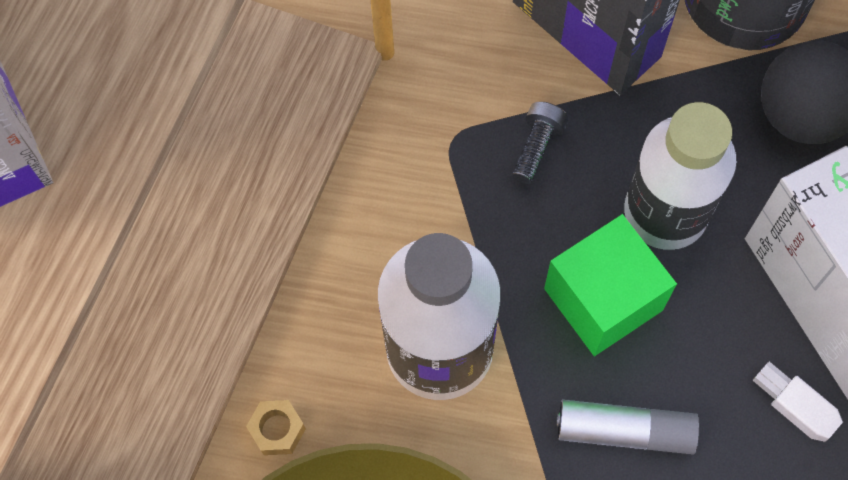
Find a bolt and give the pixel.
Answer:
(538, 139)

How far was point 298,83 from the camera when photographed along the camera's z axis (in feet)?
2.49

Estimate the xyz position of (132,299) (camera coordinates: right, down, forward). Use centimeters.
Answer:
(-15.7, 3.2, 71.5)

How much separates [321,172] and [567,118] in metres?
0.14

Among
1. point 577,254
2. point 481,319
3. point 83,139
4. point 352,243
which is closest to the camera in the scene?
point 83,139

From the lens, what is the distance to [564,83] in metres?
0.77

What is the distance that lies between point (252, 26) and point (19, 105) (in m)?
0.30

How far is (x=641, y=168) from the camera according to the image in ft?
2.21

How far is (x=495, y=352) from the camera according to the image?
27.95 inches

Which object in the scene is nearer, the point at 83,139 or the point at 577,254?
the point at 83,139

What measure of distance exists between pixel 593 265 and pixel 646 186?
4.8 cm

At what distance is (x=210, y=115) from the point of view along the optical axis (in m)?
0.75

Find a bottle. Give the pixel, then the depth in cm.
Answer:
[439,316], 59.9 cm

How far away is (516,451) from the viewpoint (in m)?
0.69

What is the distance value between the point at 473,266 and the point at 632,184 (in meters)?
0.14

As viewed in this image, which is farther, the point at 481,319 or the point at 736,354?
the point at 736,354

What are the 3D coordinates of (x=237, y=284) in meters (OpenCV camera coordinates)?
(-0.101, 0.024, 0.717)

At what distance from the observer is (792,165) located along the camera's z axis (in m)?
0.74

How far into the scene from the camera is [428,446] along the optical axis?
0.69 m
